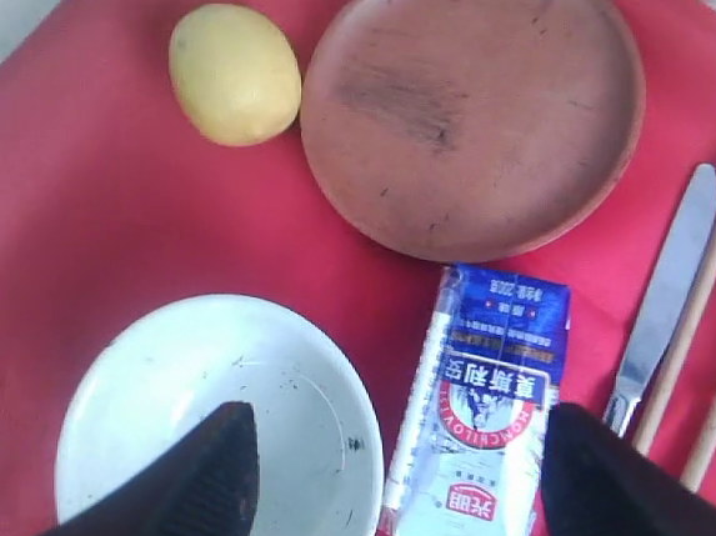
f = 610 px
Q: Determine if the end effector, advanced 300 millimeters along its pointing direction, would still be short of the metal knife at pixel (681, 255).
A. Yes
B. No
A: B
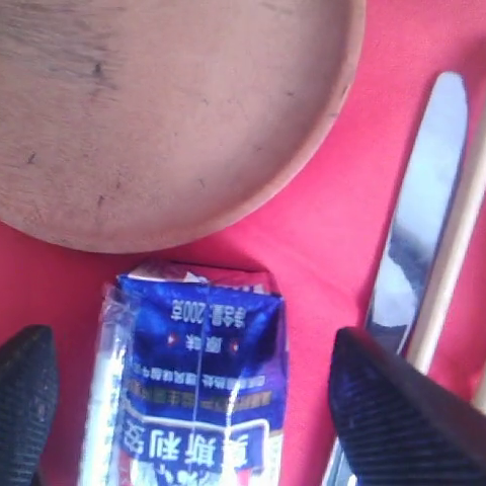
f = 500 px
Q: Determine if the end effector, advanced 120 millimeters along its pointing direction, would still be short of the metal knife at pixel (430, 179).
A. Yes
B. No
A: B
